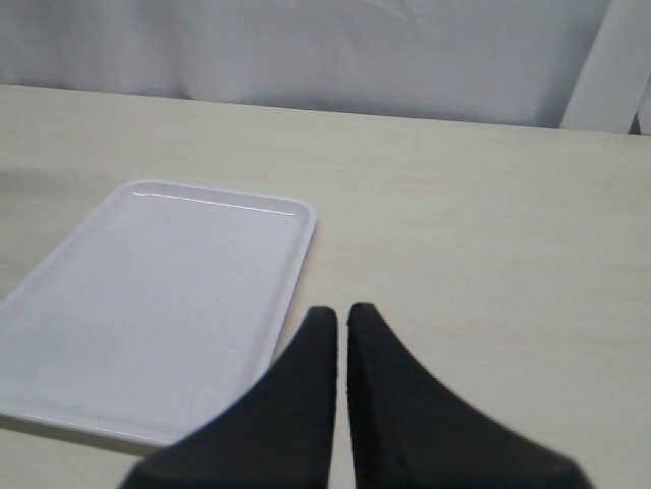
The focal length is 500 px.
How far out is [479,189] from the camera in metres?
0.545

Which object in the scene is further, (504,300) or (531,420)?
(504,300)

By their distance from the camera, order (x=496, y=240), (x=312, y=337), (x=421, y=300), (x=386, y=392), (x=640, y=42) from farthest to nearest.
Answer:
1. (x=640, y=42)
2. (x=496, y=240)
3. (x=421, y=300)
4. (x=312, y=337)
5. (x=386, y=392)

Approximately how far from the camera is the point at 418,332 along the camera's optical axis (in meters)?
0.370

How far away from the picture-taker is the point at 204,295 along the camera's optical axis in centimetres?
38.7

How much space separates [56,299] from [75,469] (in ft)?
0.463

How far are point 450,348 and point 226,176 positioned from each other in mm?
296

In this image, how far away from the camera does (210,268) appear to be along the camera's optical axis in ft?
1.354

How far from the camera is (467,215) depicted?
502 mm

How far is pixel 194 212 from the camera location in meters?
0.474

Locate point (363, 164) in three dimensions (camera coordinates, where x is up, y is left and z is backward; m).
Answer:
(0.069, -0.045, -0.576)

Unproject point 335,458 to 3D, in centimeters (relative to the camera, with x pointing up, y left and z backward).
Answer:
(-13.7, -0.6, -29.5)

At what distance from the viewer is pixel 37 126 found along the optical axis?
60.3cm

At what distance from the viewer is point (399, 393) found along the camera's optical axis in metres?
0.076

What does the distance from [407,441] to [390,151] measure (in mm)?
562

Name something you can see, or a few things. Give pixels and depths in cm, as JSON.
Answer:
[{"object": "tray", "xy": [152, 284], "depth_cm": 39.4}]

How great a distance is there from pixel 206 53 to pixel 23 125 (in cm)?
24.0

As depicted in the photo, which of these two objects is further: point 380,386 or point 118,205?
point 118,205
